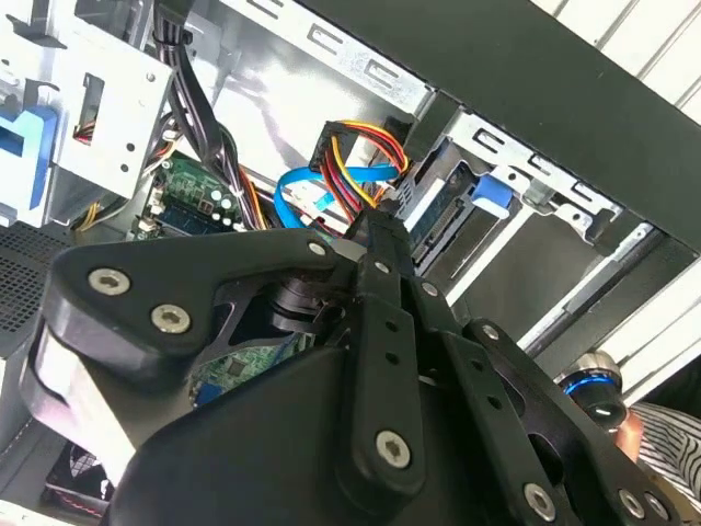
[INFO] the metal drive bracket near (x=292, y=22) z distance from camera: 14.2 cm
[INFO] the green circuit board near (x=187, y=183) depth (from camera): 33.8 cm
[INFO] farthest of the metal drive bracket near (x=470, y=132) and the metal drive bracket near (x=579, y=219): the metal drive bracket near (x=579, y=219)
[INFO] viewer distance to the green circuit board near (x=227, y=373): 44.8 cm
